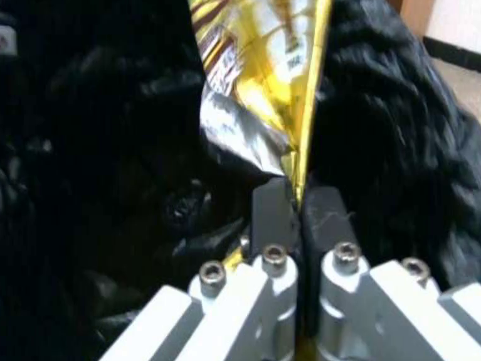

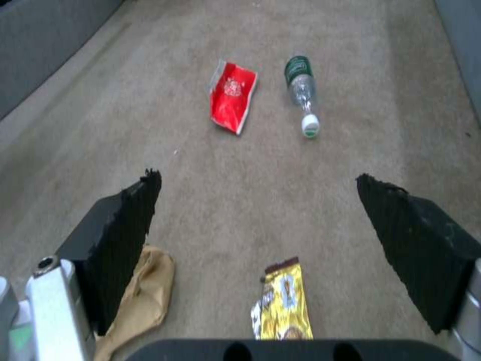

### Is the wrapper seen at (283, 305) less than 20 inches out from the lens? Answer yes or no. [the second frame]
Yes.

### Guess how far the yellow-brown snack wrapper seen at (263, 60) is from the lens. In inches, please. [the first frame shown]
The yellow-brown snack wrapper seen at (263, 60) sits about 4.8 inches away.

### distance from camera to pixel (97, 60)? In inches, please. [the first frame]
Estimated at 7.7 inches.

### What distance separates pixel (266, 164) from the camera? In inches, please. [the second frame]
18.6 inches, roughly.

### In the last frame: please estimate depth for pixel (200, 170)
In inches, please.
Roughly 19.7 inches.

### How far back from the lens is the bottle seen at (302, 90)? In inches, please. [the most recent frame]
Approximately 19.5 inches.

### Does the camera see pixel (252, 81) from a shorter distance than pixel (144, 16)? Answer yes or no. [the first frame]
Yes.

